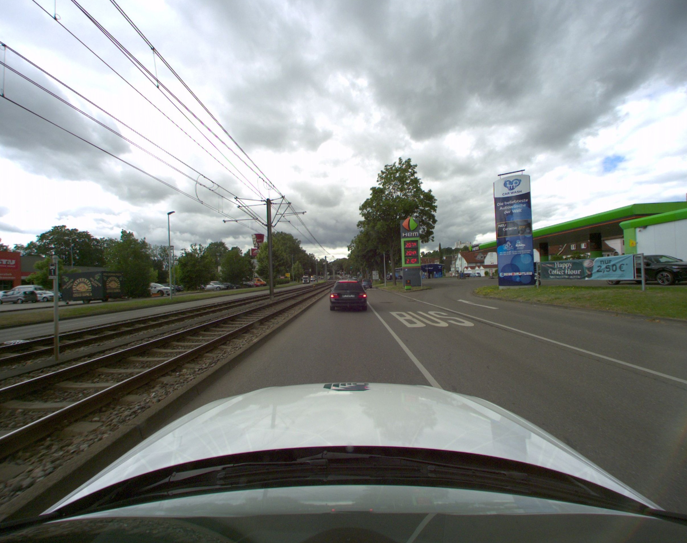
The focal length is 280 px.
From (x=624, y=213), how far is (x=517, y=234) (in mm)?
10617

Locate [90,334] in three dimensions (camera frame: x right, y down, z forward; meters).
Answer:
(-7.85, 1.92, 8.52)

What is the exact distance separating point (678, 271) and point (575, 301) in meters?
7.73

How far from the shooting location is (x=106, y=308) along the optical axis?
18568mm

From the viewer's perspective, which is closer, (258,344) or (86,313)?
(258,344)

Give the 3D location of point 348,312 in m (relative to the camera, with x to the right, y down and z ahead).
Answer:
(0.19, 1.81, 12.29)

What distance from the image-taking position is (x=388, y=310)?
13.1 metres

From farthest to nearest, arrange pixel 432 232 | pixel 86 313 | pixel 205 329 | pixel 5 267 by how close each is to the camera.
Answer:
1. pixel 5 267
2. pixel 432 232
3. pixel 86 313
4. pixel 205 329

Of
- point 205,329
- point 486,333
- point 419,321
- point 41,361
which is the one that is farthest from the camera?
point 419,321

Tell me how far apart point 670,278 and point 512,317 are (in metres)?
11.6

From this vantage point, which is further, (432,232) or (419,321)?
(432,232)

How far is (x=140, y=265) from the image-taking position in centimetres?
3083

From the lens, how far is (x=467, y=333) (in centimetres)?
741

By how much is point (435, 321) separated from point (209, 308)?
12675 mm

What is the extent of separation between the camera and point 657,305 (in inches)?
333

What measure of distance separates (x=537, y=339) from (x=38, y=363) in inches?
399

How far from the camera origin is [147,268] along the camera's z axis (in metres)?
30.1

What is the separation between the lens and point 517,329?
25.3 ft

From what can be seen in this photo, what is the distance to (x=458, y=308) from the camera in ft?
42.3

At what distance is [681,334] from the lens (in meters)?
6.13

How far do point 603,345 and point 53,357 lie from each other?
11036 millimetres

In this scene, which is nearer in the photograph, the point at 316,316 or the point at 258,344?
the point at 258,344

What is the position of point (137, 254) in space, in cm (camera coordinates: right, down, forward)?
(-2166, -173, 2901)
